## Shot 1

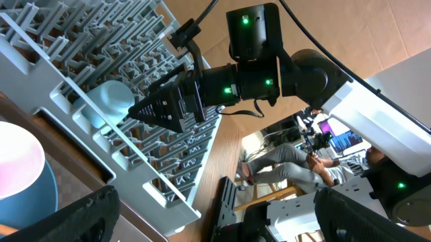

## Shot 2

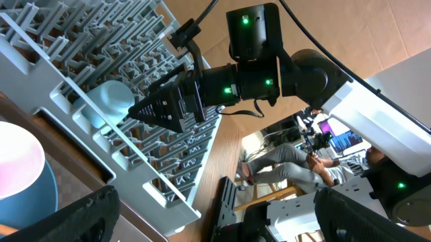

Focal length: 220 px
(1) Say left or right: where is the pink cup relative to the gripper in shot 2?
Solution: left
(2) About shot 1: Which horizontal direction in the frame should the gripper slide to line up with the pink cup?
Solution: left
